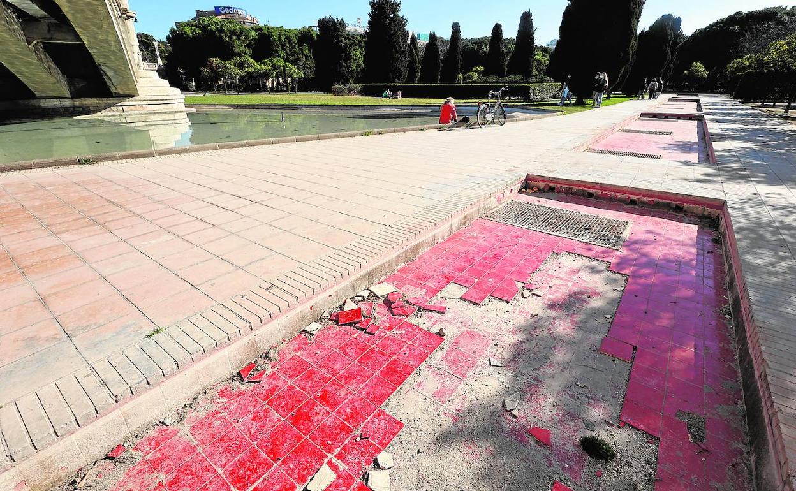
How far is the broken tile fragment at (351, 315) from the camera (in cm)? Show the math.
Endpoints: (336, 318), (362, 314)
Actual size ≈ 22.2 cm
Apparent size = sqrt((362 - 336)^2 + (318 - 314)^2) = 26 px
Focal length ≈ 370 px
Distance = focal length * actual size / apparent size = 370 * 22.2 / 26 = 315.9 cm
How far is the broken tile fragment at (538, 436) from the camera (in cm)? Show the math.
Endpoints: (527, 432), (551, 438)
Actual size ≈ 14.1 cm
Apparent size = sqrt((551 - 527)^2 + (438 - 432)^2) = 25 px
Distance = focal length * actual size / apparent size = 370 * 14.1 / 25 = 208.7 cm
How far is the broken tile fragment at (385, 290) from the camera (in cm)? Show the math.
Endpoints: (371, 293), (392, 285)
Actual size ≈ 21.8 cm
Apparent size = sqrt((392 - 371)^2 + (293 - 285)^2) = 22 px
Distance = focal length * actual size / apparent size = 370 * 21.8 / 22 = 366.6 cm
